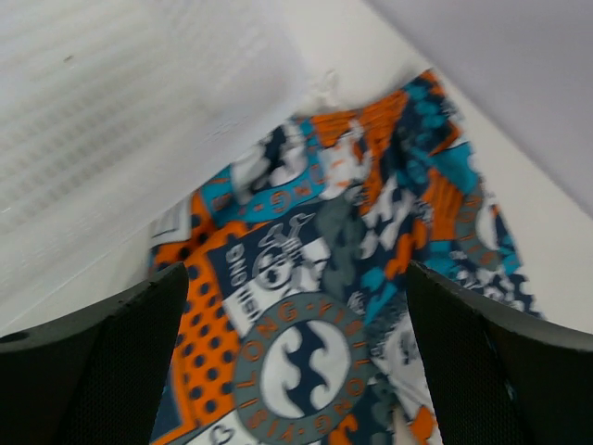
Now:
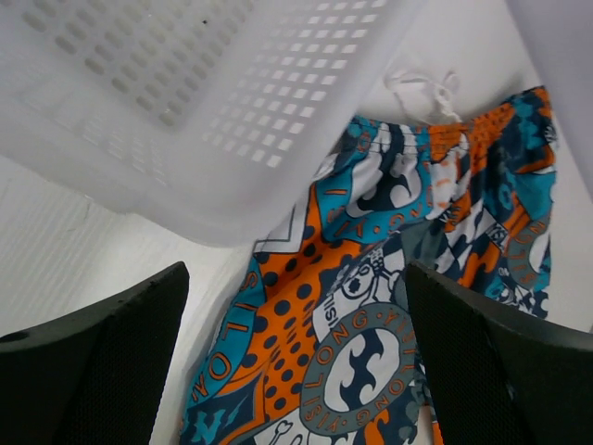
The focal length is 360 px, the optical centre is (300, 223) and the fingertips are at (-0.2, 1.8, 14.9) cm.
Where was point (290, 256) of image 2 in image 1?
[181, 244]
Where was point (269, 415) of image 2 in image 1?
[199, 420]
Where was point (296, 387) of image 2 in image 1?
[225, 387]
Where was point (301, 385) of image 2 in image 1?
[232, 384]
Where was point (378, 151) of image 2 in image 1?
[259, 143]
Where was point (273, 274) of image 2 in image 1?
[167, 264]
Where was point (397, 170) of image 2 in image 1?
[283, 157]
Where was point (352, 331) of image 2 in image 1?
[281, 324]
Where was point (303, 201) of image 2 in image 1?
[188, 195]
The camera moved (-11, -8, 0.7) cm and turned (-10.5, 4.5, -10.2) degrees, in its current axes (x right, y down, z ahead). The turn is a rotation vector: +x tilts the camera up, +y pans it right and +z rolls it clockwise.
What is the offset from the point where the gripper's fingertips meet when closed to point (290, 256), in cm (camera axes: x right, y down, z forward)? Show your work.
Match in image 1: (181, 244)
Lens distortion: small
Corrected for the turn = (181, 244) rotated by (10.5, -4.5, 10.2) degrees = (151, 153)
Shift in x = 151 - 290 = -139 px
Pixels from centre = 151 - 300 = -149 px
Depth = (focal length * move right - pixels from centre * move ahead) / shift = (360 * (-11) - (-149) * 0.7) / (-139) = (-3960 - (-104.3)) / (-139) = -3855.7 / (-139) = 27.7 cm
Right of the camera = (x - centre x) * depth / focal length = (290 - 300) * 27.7 / 360 = -0.8 cm
Down from the camera = (y - centre y) * depth / focal length = (256 - 223) * 27.7 / 360 = 2.5 cm
Offset = (right, down, depth) - fingertips = (-0.8, 2.5, 27.7) - (-0.2, 1.8, 14.9) = (-0.6, 0.7, 12.8) cm
If I closed now, would that point be between the fingertips? no
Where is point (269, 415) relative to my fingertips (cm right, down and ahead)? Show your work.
Match in image 1: (199, 420)
Lens distortion: small
Corrected for the turn = (199, 420) rotated by (10.5, -4.5, 10.2) degrees = (150, 324)
Shift in x = 150 - 269 = -119 px
Pixels from centre = 150 - 300 = -150 px
Depth = (focal length * move right - pixels from centre * move ahead) / shift = (360 * (-11) - (-150) * 0.7) / (-119) = (-3960 - (-105)) / (-119) = -3855 / (-119) = 32.4 cm
Right of the camera ≈ -2.8 cm
Down from the camera ≈ 17.5 cm
Offset = (right, down, depth) - fingertips = (-2.8, 17.5, 32.4) - (-0.2, 1.8, 14.9) = (-2.6, 15.7, 17.5) cm
If I closed now, would that point be between the fingertips? no
